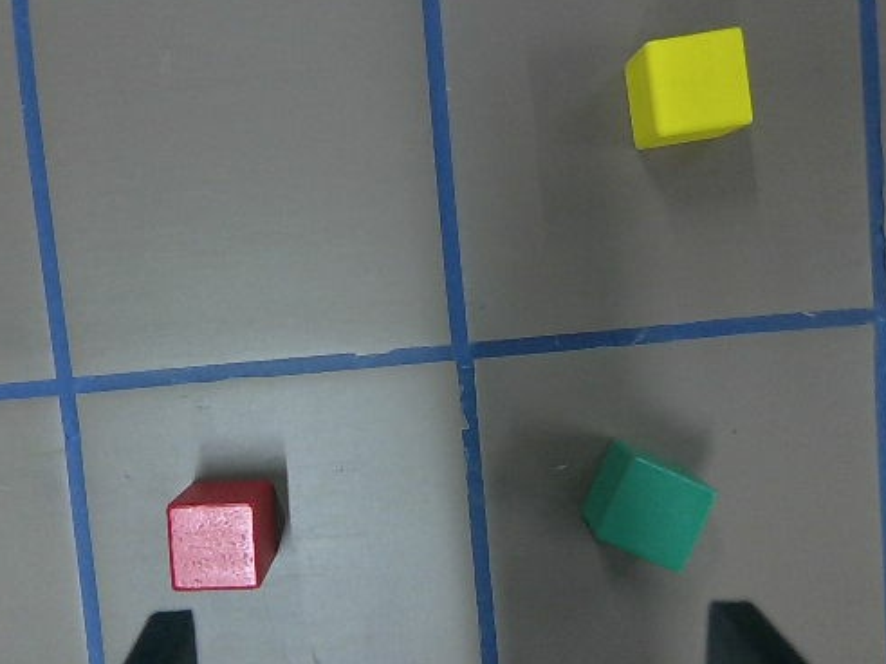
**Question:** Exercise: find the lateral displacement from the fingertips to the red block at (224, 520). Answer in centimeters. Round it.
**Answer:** left by 10 centimeters

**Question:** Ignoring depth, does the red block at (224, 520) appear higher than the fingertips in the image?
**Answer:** yes

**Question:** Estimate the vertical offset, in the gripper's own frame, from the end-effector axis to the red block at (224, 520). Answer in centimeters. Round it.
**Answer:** down by 8 centimeters

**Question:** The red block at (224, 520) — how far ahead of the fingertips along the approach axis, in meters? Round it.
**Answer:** around 0.29 meters

